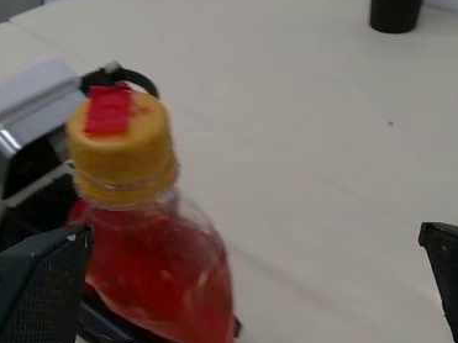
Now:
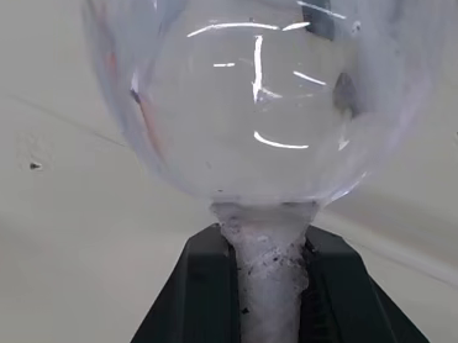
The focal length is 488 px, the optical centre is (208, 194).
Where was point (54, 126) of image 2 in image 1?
[174, 106]
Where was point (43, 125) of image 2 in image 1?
[168, 105]
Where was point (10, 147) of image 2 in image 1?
hidden
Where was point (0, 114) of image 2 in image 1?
hidden
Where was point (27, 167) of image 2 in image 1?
hidden
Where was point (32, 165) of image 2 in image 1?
hidden
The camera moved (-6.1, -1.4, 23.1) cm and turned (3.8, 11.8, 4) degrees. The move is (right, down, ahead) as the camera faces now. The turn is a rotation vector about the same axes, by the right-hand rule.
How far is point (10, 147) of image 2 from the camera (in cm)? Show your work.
In image 1: hidden, so can't triangulate
Estimated depth ≈ 26.3 cm
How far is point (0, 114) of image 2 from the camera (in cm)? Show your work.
In image 1: hidden, so can't triangulate
Estimated depth ≈ 29.2 cm
